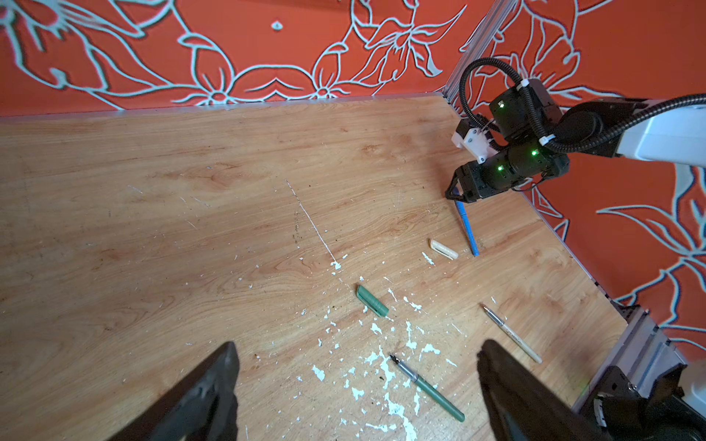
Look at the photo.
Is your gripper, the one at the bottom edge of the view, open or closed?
Your gripper is open.

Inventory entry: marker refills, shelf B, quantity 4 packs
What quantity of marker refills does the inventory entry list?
The entry lists 4 packs of marker refills.

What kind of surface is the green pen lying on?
A wooden tabletop

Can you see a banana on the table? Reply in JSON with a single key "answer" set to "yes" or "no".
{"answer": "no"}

Kindly provide the distance between the green cap @ (372, 301) and the tan cap @ (444, 248). (in centimeters) Reply in plain English.
Approximately 18 centimeters.

